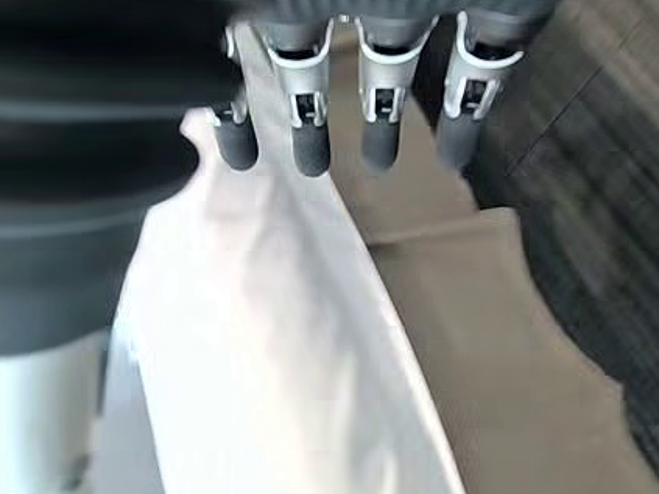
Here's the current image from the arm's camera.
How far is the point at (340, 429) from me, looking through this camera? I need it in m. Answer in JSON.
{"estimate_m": 0.370}

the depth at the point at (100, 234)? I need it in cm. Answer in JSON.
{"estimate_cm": 6.3}

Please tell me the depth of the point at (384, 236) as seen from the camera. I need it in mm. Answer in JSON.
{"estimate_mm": 480}

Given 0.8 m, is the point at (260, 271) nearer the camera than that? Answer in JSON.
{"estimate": true}

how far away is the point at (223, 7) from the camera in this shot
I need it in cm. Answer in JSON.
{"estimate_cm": 6.1}

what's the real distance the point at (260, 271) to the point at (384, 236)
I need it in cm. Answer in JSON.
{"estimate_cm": 13.2}

